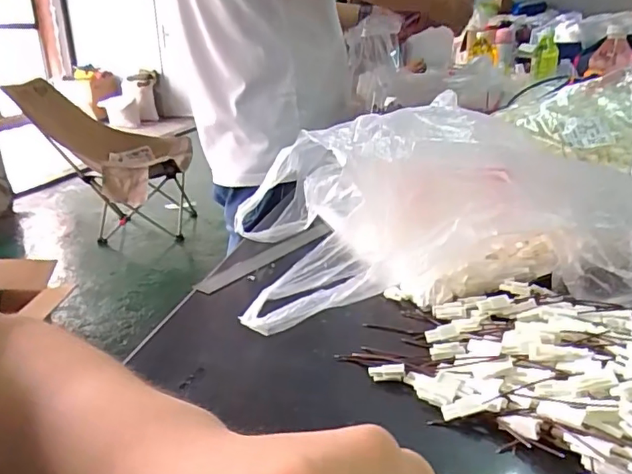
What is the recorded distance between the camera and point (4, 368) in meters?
0.25

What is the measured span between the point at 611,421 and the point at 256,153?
745 millimetres

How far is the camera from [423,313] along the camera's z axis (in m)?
0.49

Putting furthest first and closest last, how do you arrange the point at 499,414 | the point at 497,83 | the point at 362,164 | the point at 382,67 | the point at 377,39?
the point at 382,67, the point at 497,83, the point at 377,39, the point at 362,164, the point at 499,414

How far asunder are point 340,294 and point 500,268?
19.5 cm

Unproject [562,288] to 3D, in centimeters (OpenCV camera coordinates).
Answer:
(22.3, 4.6, 48.8)

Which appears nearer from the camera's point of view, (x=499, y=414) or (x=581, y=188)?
(x=499, y=414)

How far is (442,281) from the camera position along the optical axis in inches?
19.42

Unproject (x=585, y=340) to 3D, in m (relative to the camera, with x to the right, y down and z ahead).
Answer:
(0.184, 0.071, 0.368)

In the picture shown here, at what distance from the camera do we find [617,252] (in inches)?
17.15

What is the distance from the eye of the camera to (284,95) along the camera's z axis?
0.93 meters

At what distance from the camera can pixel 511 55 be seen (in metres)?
2.15

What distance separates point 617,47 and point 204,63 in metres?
0.88

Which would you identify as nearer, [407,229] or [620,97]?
[407,229]

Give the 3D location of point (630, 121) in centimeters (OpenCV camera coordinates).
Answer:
(43.7, -16.1, 75.0)

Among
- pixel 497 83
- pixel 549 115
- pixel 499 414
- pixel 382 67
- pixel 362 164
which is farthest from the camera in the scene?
pixel 382 67

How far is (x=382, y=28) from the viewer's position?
3.065ft

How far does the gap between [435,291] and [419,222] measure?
10.1 cm

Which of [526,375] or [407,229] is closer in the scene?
[526,375]

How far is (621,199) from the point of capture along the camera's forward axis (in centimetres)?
42.2

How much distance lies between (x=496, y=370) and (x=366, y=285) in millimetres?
123

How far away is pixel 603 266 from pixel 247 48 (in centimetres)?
72.9

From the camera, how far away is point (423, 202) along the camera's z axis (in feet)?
1.35
